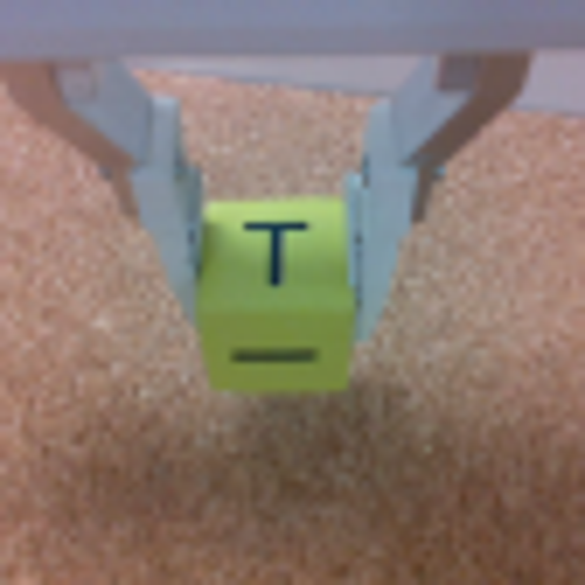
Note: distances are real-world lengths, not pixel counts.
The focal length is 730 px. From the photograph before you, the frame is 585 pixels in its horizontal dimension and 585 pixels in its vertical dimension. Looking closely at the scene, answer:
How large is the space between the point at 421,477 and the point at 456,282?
0.267 ft

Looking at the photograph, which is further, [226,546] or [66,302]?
[66,302]

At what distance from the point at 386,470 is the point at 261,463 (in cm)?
3.6

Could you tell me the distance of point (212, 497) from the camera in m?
0.204

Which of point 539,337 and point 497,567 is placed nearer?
point 497,567

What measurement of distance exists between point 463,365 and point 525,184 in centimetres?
10.4

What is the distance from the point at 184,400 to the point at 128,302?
47mm

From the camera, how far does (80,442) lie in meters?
0.215

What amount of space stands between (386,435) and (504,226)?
11.1 centimetres

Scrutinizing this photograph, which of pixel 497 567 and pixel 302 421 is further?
pixel 302 421

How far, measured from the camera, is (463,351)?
242 mm

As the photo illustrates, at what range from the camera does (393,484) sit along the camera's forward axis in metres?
0.208

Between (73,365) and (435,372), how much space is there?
0.380 feet

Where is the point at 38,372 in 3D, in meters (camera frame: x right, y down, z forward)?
(-0.082, 0.025, 0.232)

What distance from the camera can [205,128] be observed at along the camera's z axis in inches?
13.06

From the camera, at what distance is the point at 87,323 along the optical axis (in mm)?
247

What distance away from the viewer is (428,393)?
0.754 ft

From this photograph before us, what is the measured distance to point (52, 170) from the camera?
0.304 meters

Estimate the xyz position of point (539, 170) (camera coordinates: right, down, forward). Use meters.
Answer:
(0.102, -0.052, 0.312)

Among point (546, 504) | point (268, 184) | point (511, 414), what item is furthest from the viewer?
point (268, 184)

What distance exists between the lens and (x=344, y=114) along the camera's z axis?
1.121 ft

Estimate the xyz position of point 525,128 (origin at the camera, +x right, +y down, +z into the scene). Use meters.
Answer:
(0.102, -0.075, 0.334)

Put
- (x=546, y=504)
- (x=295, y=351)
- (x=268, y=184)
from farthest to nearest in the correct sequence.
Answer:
(x=268, y=184), (x=546, y=504), (x=295, y=351)
